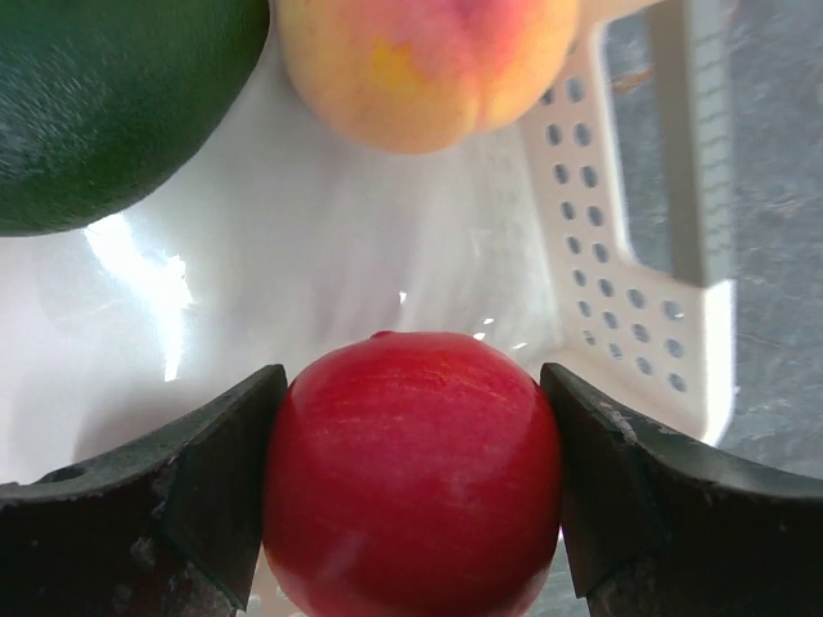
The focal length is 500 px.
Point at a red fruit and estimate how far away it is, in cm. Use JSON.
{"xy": [413, 482], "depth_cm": 9.3}
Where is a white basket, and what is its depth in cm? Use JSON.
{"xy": [296, 243], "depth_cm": 18.6}
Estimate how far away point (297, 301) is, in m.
0.193
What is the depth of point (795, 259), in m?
0.281
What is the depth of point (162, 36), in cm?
11.2
